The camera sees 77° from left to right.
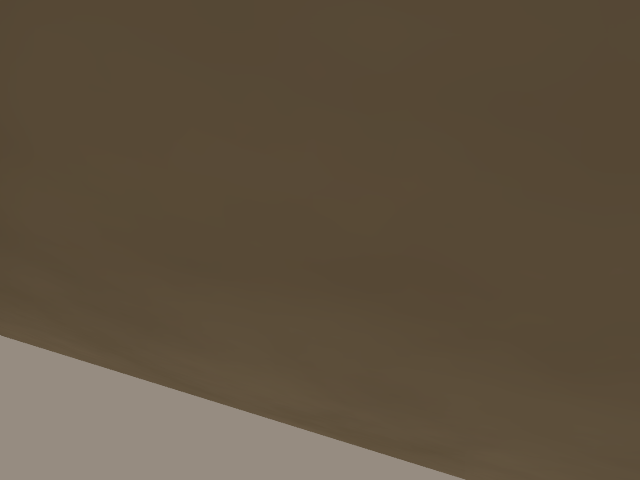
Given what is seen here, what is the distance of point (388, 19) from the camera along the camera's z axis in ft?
0.325

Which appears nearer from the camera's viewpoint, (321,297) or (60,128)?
(60,128)

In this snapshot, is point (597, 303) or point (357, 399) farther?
point (357, 399)

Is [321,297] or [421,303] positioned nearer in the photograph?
[421,303]

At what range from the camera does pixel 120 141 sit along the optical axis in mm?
172

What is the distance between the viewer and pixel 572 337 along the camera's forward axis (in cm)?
20.8

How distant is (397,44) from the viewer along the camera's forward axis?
0.104 metres

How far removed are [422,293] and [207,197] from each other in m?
0.119

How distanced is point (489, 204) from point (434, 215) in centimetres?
2.1

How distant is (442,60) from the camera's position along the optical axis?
0.342ft

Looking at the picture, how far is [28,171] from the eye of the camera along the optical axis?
0.217 m

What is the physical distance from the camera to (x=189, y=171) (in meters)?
0.176

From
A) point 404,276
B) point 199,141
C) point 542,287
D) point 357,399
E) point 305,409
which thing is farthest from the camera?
point 305,409

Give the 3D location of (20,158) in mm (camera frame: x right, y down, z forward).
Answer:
(-154, -42, 208)

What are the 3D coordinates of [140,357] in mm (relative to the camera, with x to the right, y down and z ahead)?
(-287, 188, 647)

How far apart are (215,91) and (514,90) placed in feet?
0.297

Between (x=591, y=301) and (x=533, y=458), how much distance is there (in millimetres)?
407

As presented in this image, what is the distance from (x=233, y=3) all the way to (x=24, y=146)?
0.152 metres

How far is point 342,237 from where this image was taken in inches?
7.39

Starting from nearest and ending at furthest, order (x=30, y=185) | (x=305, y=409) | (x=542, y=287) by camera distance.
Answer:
1. (x=542, y=287)
2. (x=30, y=185)
3. (x=305, y=409)

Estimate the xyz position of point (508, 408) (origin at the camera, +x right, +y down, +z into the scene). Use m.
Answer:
(0.159, 0.142, 0.341)

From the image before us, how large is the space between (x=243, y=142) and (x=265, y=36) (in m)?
0.046

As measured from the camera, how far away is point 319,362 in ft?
1.249
